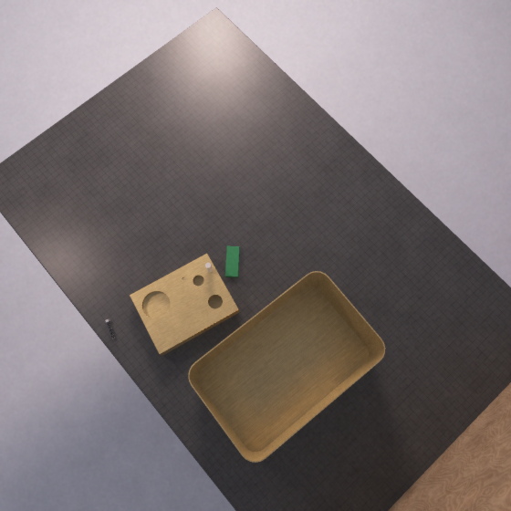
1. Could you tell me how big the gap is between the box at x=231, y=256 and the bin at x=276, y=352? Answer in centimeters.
~10 centimetres
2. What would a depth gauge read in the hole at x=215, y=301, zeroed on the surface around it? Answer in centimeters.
~3 centimetres
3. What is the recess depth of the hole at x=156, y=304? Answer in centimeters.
~1 centimetre
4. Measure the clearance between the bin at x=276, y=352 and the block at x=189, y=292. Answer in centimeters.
~4 centimetres
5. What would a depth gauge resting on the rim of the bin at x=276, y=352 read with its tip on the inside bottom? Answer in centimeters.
~12 centimetres
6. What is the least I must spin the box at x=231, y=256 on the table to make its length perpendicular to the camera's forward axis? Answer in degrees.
~88 deg
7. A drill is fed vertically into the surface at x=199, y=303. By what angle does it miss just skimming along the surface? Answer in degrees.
~90 deg
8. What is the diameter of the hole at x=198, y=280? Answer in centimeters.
~2 centimetres
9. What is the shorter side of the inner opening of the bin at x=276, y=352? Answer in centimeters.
~19 centimetres
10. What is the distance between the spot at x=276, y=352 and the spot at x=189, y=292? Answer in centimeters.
~21 centimetres
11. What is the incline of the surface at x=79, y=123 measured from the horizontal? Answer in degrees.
~0 deg
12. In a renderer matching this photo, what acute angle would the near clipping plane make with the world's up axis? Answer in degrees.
~74 deg
